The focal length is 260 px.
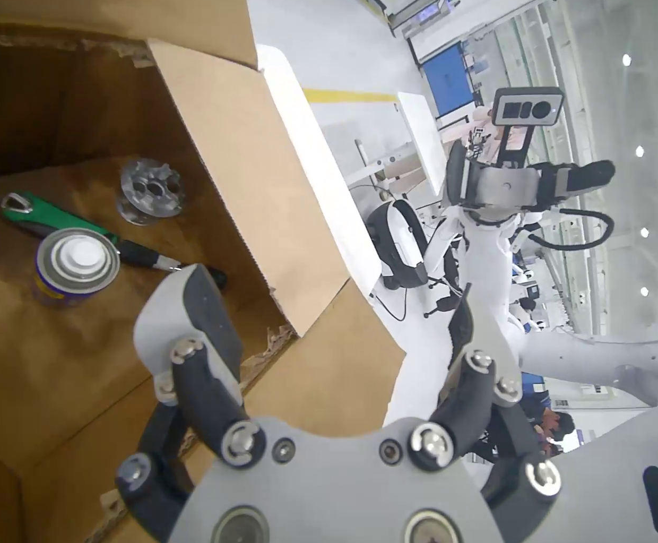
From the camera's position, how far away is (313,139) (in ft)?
1.983

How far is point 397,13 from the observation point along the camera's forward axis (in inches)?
168.69

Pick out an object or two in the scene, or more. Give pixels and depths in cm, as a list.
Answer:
- small can [76, 259]: 15.4 cm
- box [230, 178]: 17.9 cm

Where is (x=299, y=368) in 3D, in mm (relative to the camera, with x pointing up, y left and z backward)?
(-78, 23, -203)

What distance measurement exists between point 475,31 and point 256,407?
279.44 inches

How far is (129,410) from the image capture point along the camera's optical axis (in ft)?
0.686

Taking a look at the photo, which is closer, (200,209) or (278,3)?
(200,209)

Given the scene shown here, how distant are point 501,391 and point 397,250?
1848mm

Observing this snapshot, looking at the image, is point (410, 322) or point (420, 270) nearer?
point (420, 270)

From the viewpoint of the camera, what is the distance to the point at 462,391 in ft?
0.235

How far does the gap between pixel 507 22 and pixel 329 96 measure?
5135 mm

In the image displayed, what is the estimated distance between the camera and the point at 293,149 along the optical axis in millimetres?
250

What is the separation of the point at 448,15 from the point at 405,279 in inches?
232.37

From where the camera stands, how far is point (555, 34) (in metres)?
4.133

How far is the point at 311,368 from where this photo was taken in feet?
0.694

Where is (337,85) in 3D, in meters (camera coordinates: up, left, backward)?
(1.736, -0.078, -2.323)

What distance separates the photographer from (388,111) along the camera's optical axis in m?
3.258

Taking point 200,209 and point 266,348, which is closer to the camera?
point 266,348
